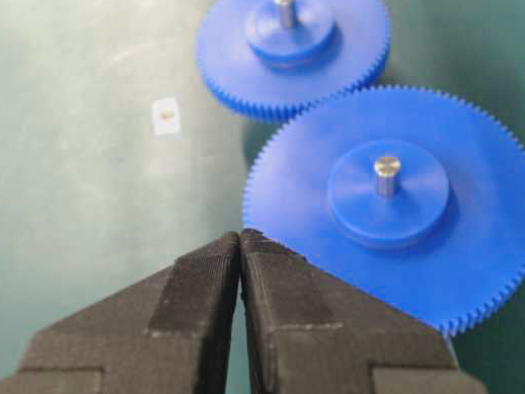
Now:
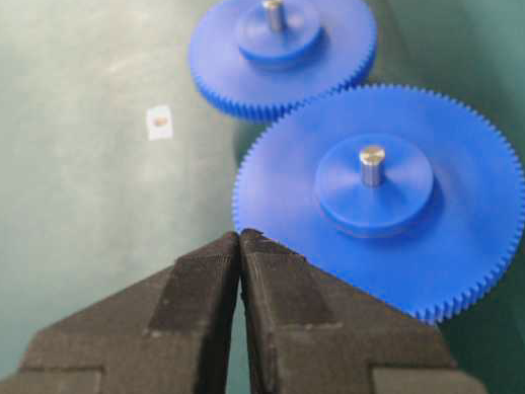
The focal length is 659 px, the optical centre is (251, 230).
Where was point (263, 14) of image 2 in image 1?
[274, 10]
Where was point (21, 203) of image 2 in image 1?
[25, 197]
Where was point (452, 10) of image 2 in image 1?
[467, 4]
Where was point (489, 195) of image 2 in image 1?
[505, 207]
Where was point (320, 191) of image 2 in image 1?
[334, 200]
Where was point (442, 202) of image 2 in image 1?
[457, 212]
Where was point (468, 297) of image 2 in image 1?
[483, 312]
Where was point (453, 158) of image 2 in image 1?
[469, 167]
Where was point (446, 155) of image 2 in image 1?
[462, 163]
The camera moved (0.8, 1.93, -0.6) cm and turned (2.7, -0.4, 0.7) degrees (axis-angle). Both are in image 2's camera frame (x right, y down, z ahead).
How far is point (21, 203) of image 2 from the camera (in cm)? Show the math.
Match in image 1: (25, 197)
Lens distortion: small
With the camera's turn undone = (25, 197) rotated by (-2.7, 0.4, -0.7) degrees = (30, 231)
Parallax in y = 231 − 203 = 28 px
Pixels from centre = 231 − 230 = 1 px
Depth = (focal length × move down − pixels from centre × move ahead) / parallax = (659 × 1.93 − 1 × (-0.6)) / 28 = (1271.87 − (-0.6)) / 28 = 1272.47 / 28 = 45.4 cm
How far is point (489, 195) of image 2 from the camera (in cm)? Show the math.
Match in image 1: (505, 207)
Lens distortion: small
With the camera's turn undone = (505, 207) rotated by (-2.7, 0.4, -0.7) degrees = (510, 235)
Parallax in y = 235 − 195 = 40 px
Pixels from centre = 235 − 230 = 5 px
Depth = (focal length × move down − pixels from centre × move ahead) / parallax = (659 × 1.93 − 5 × (-0.6)) / 40 = (1271.87 − (-3)) / 40 = 1274.87 / 40 = 31.9 cm
